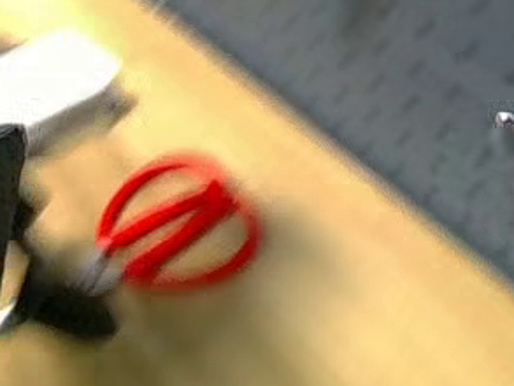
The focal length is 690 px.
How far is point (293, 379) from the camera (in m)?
0.321
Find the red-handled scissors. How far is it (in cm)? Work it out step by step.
Location: (200, 209)
Endpoints: (100, 221), (258, 221)
Apparent size = 258 - 100 = 158 px
Real size: about 9.0 cm
Depth = focal length * real size / apparent size = 690 * 9.0 / 158 = 39.3 cm
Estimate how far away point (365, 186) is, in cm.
41.7
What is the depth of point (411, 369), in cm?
32.5
